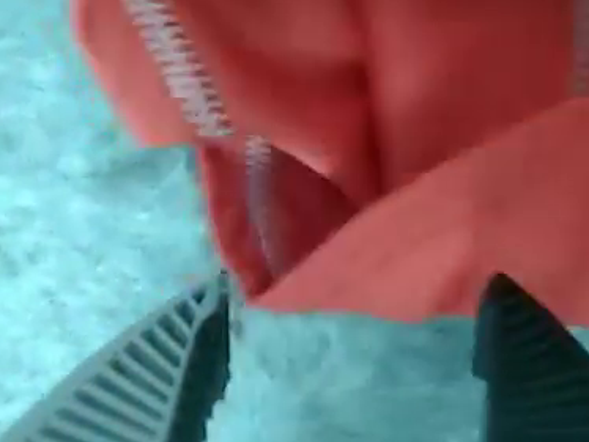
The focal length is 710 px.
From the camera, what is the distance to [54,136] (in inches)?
5.77

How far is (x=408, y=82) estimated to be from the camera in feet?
0.44

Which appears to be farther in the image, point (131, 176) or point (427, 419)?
point (427, 419)

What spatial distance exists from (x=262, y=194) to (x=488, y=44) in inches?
2.12

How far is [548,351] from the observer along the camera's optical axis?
106mm

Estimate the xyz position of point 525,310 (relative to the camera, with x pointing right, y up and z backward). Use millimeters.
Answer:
(37, -14, -115)

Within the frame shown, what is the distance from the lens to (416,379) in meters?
0.19

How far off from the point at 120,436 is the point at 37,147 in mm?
78

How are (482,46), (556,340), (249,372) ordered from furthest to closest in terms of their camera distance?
(249,372) → (482,46) → (556,340)

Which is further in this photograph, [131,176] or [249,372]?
[249,372]

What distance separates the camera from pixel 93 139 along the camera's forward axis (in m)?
0.15

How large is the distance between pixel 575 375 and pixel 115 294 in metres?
0.11

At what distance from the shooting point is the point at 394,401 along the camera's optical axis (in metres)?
0.20

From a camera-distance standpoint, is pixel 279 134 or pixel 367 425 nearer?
pixel 279 134

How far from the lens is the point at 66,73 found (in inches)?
5.49

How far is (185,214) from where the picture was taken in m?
0.16

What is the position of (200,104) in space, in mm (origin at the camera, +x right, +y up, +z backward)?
(-18, 22, -136)

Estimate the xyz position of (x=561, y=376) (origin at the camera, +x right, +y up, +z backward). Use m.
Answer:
(0.037, -0.021, -0.100)

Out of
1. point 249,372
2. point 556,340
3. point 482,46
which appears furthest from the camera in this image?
point 249,372

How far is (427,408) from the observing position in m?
0.20

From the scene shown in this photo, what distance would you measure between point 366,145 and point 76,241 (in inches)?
2.73

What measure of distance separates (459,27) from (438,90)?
1.2 cm

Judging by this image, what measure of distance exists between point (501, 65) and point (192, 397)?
0.08 meters
